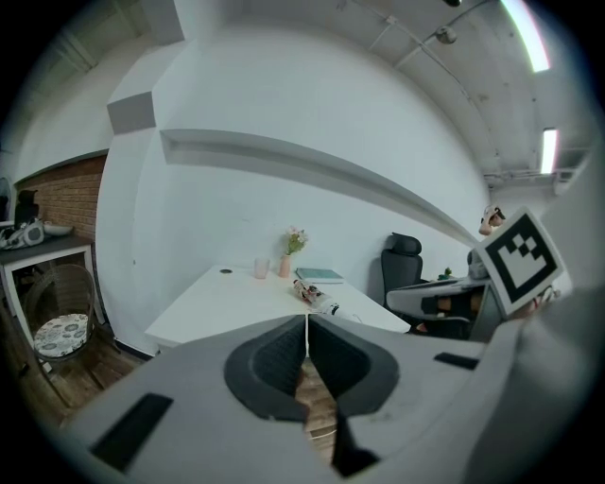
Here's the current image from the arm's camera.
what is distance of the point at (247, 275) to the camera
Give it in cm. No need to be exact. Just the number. 72
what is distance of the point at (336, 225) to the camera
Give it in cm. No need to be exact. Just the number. 96
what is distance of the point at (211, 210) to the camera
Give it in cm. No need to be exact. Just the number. 75
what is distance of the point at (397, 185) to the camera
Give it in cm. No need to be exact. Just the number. 92
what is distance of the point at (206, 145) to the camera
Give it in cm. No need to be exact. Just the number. 69
